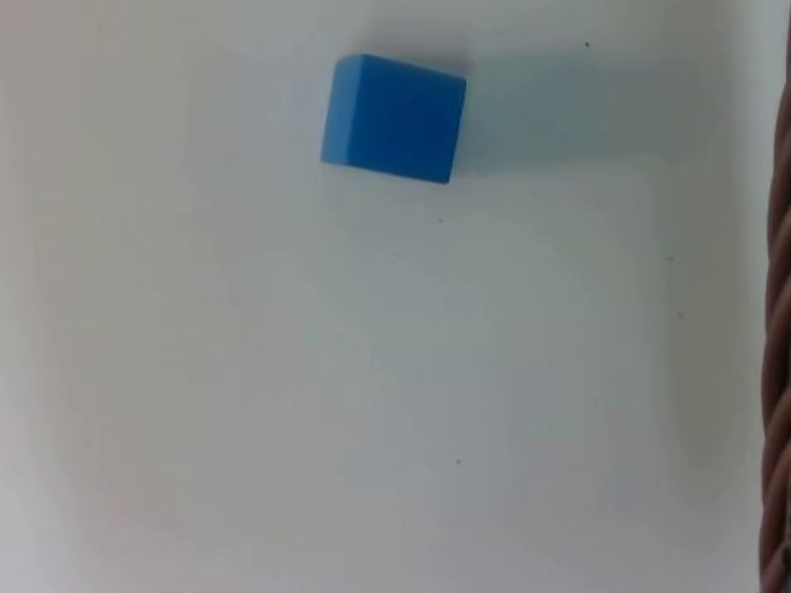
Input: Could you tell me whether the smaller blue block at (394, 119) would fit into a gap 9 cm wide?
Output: Yep.
